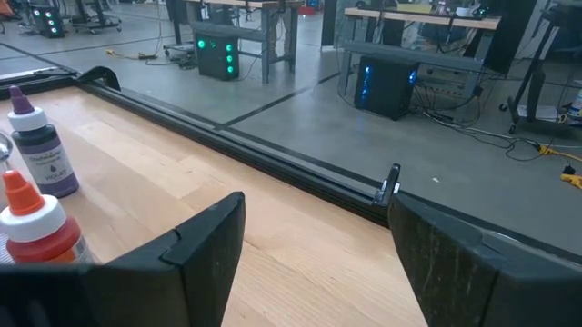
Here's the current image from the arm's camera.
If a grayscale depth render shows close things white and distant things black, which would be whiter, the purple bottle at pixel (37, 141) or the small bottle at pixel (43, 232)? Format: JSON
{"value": "the small bottle"}
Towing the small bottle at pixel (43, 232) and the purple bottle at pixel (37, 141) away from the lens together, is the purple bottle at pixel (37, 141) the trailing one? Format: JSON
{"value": "no"}
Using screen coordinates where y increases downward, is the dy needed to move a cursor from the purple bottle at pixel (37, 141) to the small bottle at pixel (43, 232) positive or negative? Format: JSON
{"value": "positive"}
